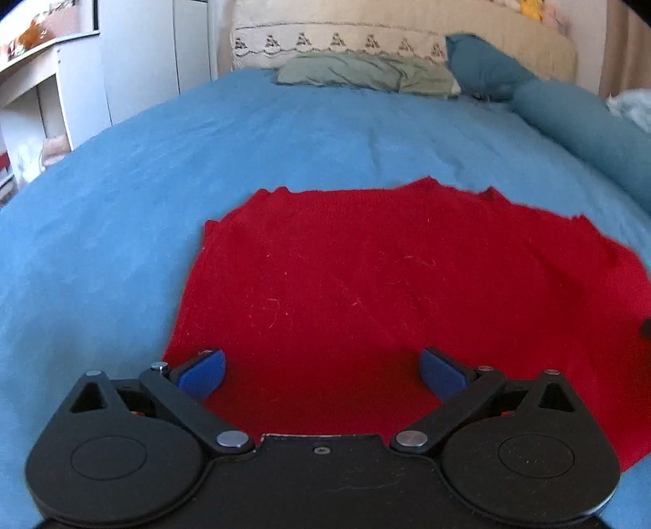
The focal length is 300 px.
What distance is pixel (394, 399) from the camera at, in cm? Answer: 12.7 cm.
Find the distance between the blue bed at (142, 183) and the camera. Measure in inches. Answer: 11.0 in.
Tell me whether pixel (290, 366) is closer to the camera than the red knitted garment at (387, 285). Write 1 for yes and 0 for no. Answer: 1
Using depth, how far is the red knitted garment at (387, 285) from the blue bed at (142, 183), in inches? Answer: 11.2 in.
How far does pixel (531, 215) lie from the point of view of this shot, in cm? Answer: 25.5 cm.
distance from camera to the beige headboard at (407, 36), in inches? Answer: 38.8 in.
